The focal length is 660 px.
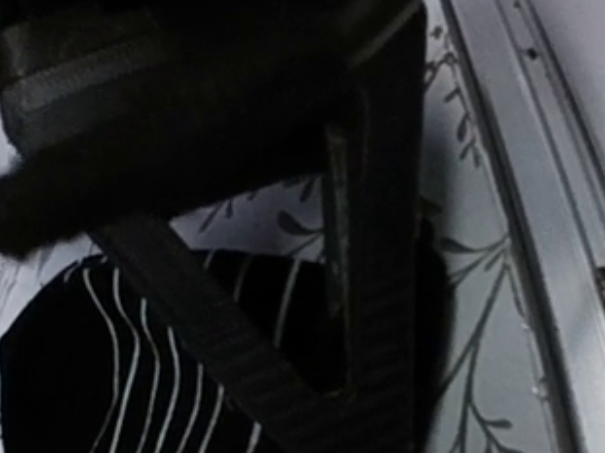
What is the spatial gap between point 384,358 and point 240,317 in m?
0.02

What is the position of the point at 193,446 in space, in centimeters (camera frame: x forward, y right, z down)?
(14.5, -2.6, 5.0)

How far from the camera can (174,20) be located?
9.2 cm

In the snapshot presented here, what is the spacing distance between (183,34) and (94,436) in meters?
0.12

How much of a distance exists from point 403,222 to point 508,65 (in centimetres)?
6.0

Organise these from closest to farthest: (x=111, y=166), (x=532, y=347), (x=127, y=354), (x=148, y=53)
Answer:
(x=111, y=166)
(x=148, y=53)
(x=532, y=347)
(x=127, y=354)

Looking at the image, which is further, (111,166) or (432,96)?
(432,96)

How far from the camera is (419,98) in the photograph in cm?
9.9

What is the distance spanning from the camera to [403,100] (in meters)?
0.10

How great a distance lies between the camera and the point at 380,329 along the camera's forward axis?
101mm

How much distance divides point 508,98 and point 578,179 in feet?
0.09

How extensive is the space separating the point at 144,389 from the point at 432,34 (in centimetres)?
11.5

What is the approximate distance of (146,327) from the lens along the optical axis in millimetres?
172

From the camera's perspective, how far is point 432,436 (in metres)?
0.12

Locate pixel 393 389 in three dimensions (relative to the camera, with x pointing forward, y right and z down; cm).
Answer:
(10.1, 1.4, 2.6)

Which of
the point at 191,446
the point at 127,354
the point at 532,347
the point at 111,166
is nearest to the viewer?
the point at 111,166

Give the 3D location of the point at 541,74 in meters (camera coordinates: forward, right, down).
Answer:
(0.133, 0.050, -0.033)

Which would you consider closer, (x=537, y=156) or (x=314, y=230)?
(x=537, y=156)

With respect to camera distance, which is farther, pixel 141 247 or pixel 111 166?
pixel 141 247

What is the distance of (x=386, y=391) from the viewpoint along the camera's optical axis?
0.10 metres

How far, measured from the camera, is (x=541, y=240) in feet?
0.39

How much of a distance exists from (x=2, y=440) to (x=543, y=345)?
0.549ft

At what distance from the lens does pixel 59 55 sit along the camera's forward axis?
0.292 feet
